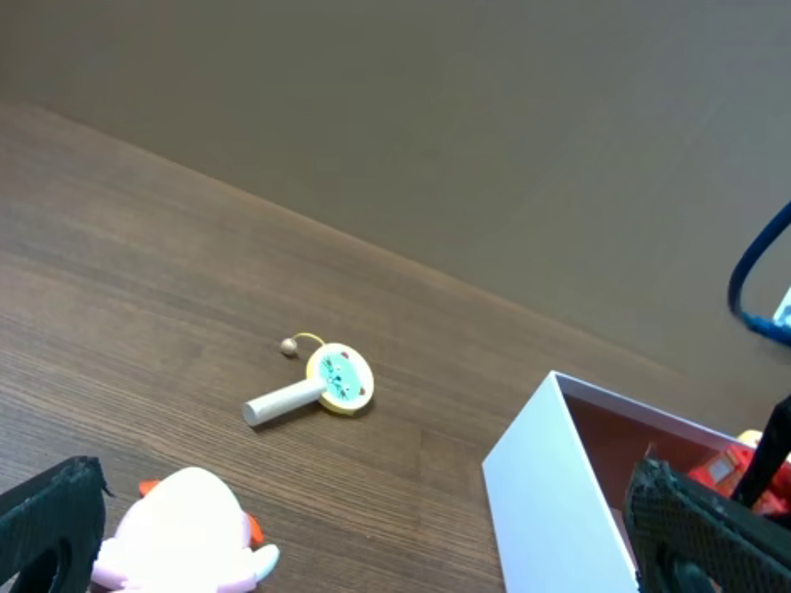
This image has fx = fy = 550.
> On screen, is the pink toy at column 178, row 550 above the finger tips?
nope
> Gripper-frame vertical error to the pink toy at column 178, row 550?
down 10.7cm
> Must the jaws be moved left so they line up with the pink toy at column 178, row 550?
yep
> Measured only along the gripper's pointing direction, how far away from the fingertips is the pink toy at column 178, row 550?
7.1cm
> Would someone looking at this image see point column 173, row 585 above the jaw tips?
nope
